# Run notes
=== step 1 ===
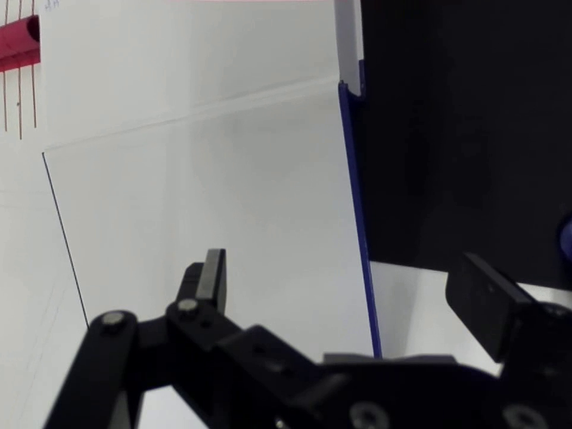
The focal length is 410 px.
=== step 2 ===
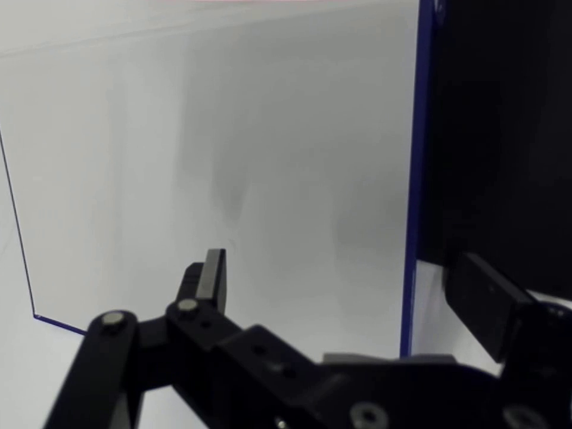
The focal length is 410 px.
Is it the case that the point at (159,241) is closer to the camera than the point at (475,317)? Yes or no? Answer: No
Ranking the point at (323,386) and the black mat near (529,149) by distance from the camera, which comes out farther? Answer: black mat near (529,149)
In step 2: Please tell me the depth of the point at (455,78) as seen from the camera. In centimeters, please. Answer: 16.1
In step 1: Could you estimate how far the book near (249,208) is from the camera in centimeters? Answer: 24.3
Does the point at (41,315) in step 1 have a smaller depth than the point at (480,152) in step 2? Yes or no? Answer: No
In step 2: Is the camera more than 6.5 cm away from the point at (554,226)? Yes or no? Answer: Yes
